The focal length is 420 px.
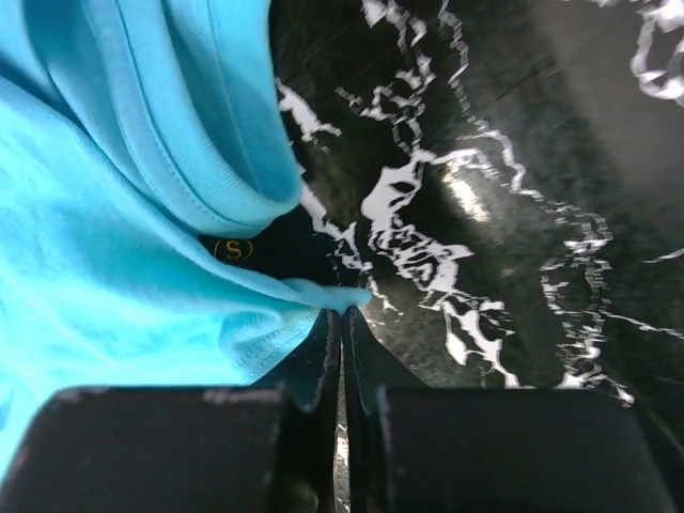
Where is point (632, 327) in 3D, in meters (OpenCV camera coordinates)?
(0.106, 0.025, 0.154)

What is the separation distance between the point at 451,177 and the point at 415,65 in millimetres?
37

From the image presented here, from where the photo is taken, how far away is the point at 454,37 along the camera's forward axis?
0.121 m

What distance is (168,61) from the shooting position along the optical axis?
112 mm

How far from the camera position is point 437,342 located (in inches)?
6.53

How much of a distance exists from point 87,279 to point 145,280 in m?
0.018

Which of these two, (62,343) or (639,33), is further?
(62,343)

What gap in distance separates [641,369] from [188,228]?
175 mm

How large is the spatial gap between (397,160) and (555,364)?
0.103m

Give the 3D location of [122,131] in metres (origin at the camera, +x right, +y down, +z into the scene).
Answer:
(-0.063, -0.036, 0.116)

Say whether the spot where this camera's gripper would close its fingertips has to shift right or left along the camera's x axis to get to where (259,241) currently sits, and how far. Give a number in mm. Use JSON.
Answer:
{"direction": "left", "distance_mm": 30}

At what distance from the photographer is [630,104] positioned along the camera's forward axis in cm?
12.3

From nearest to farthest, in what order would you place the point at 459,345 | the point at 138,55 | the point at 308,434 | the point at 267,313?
the point at 308,434, the point at 138,55, the point at 267,313, the point at 459,345

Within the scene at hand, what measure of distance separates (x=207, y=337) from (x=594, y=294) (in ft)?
0.460

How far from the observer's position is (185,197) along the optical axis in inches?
4.82

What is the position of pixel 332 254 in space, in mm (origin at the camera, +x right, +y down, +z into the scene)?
(-5, -2, 155)

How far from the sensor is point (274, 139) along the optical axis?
5.19 inches

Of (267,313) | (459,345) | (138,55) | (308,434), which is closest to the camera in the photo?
(308,434)

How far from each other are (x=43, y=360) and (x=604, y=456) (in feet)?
0.619

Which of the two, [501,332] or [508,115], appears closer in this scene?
[508,115]

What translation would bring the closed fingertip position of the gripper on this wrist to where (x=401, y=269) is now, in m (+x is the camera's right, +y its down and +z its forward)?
(0.022, -0.016, 0.005)

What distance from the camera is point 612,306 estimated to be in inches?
5.94

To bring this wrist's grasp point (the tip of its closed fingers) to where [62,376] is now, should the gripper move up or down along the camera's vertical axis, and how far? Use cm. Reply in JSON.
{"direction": "down", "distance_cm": 2.6}

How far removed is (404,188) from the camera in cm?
14.1

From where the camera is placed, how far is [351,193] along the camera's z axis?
14.4 centimetres

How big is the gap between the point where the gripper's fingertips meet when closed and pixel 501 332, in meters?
0.063

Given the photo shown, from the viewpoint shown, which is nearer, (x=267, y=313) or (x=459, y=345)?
(x=267, y=313)
